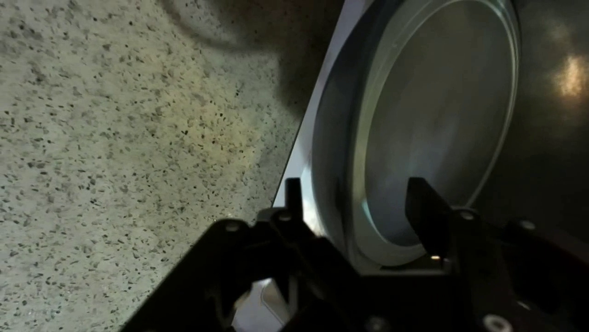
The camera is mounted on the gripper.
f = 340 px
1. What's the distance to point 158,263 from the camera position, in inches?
around 10.9 inches
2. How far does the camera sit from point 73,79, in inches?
around 9.2 inches
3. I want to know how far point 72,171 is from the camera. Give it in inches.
around 9.4 inches
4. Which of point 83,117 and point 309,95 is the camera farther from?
point 309,95
